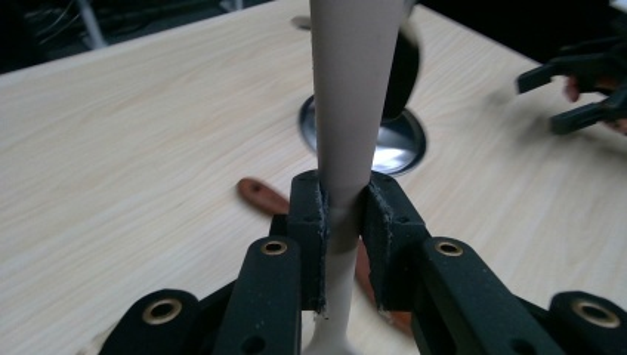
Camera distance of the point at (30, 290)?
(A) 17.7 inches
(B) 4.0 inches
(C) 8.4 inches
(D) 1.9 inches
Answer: (C) 8.4 inches
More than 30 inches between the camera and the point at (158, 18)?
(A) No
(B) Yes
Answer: (B) Yes
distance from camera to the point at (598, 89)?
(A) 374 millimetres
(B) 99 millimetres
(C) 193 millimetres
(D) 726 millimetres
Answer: (A) 374 millimetres
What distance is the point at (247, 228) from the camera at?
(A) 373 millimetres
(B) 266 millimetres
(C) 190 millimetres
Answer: (B) 266 millimetres
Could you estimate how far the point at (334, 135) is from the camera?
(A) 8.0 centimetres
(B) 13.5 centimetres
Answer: (A) 8.0 centimetres
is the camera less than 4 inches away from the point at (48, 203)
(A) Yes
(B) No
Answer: (B) No
